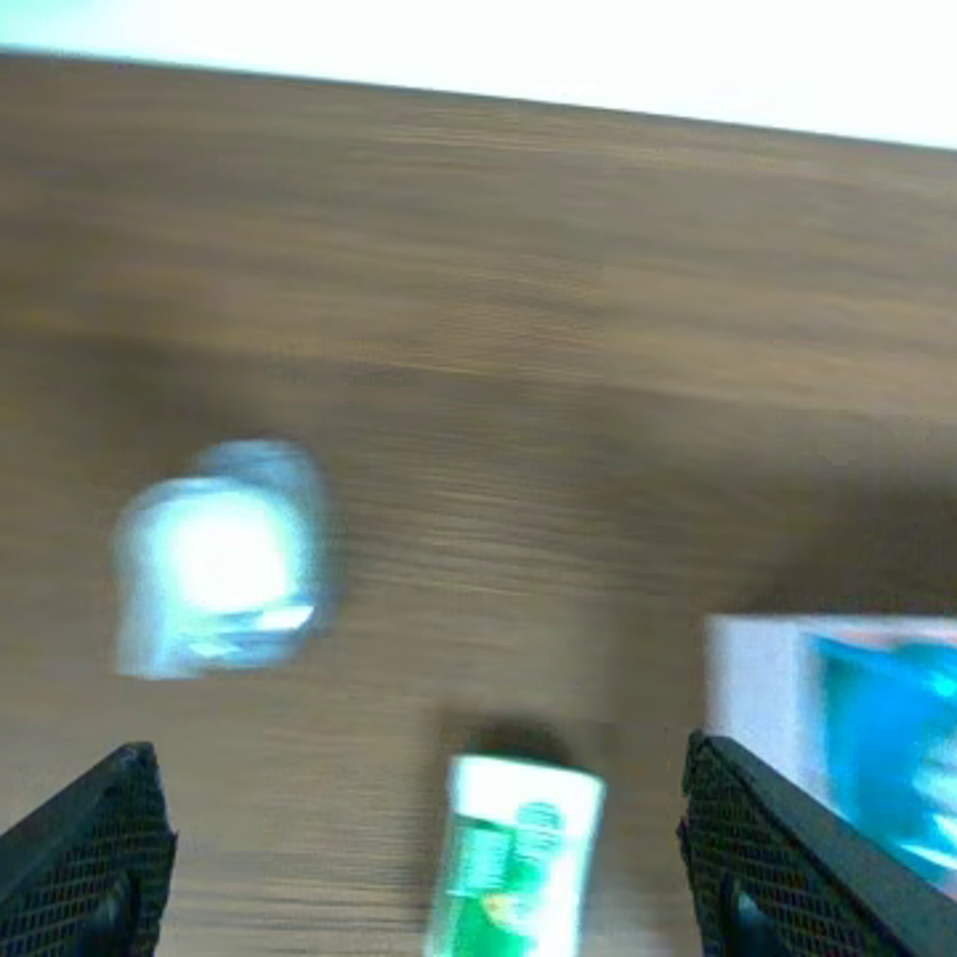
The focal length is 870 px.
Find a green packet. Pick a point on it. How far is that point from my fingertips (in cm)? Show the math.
Where the fingertips would meet: at (427, 785), depth ≈ 9.5 cm
Green packet: at (525, 806), depth ≈ 36.9 cm
Forward = object depth - fingertip depth = 36.9 - 9.5 = 27.4 cm
Right of the fingertips ≈ 3.9 cm
Down from the fingertips ≈ 10.6 cm
Distance = √(forward² + right² + down²) = √(27.4² + 3.9² + 10.6²) = 29.6 cm
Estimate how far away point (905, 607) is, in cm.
41.5
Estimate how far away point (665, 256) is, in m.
0.440
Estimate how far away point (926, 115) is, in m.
0.433
